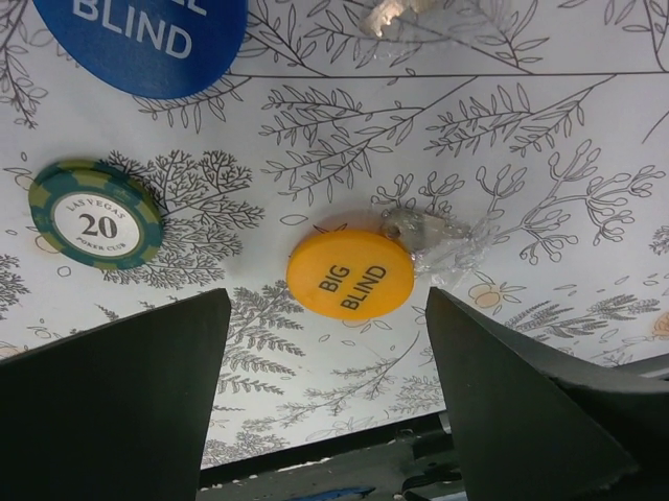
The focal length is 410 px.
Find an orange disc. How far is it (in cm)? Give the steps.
Location: (348, 275)
Endpoints: (286, 274), (414, 274)
Size in the image = 414 - 286 = 128 px
Real size ≈ 4.8 cm
Distance = focal length * real size / size in the image = 410 * 4.8 / 128 = 15.4 cm
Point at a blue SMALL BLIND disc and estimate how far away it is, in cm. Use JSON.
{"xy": [141, 30], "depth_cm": 9.9}
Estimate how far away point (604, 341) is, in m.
0.20
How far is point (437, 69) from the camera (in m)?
0.11
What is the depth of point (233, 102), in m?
0.12
